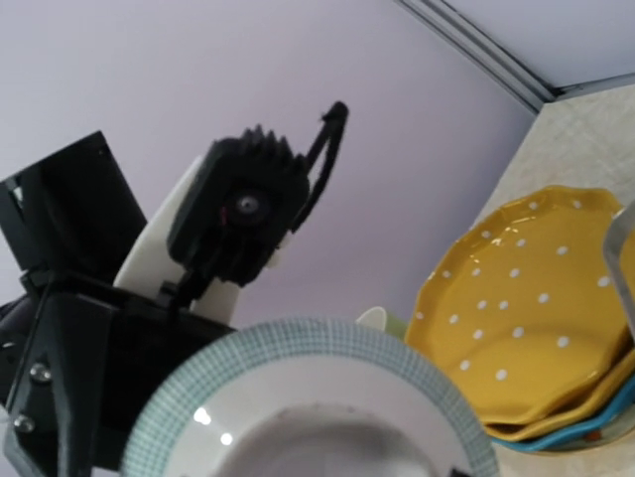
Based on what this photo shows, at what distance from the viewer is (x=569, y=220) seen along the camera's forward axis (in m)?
0.35

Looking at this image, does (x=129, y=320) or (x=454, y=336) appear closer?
(x=129, y=320)

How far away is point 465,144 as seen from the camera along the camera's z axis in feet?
2.21

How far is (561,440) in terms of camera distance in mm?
276

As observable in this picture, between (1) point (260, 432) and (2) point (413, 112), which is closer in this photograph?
(1) point (260, 432)

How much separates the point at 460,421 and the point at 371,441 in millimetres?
24

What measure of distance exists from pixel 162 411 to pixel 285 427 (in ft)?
0.11

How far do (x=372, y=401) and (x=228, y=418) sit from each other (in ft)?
0.10

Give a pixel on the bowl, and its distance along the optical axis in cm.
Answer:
[317,398], 9.6 cm

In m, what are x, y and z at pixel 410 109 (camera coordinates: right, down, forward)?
(0.130, -0.171, 0.655)

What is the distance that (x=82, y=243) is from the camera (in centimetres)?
23.1

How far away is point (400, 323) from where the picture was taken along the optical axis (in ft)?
1.50

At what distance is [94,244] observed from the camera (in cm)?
23.3

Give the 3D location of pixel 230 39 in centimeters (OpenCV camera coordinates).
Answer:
(-10.2, -24.9, 60.3)

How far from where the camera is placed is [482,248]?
1.365 ft

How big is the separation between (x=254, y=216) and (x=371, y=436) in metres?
0.09

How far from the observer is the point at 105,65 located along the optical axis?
57.7 centimetres

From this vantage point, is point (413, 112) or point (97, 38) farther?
point (413, 112)
